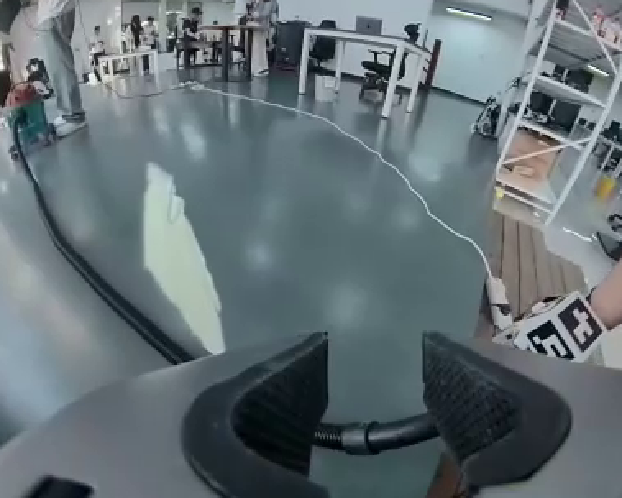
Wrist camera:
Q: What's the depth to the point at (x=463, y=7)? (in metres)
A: 3.592 m
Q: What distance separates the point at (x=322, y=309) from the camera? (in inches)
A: 24.1 in
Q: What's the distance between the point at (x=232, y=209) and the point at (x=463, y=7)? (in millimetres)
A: 7387 mm
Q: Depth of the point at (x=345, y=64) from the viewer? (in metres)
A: 4.379 m
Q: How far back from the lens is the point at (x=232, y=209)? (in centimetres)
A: 89.6 cm
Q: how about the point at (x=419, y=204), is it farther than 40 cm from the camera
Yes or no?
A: Yes
